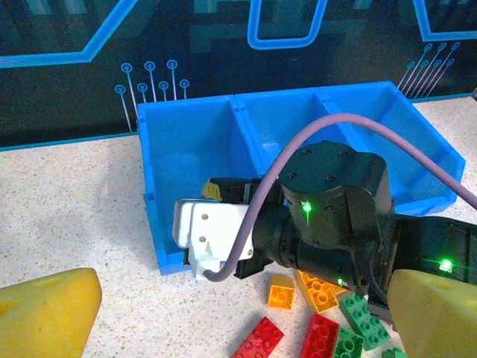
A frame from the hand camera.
To sit at the horizontal centre of the frame, the red lego @ 322,333 should move left.
From the red lego @ 322,333, the spot where the yellow lego @ 280,286 is lies, in the camera's frame, 0.050 m to the left, 0.053 m up and 0.017 m forward.
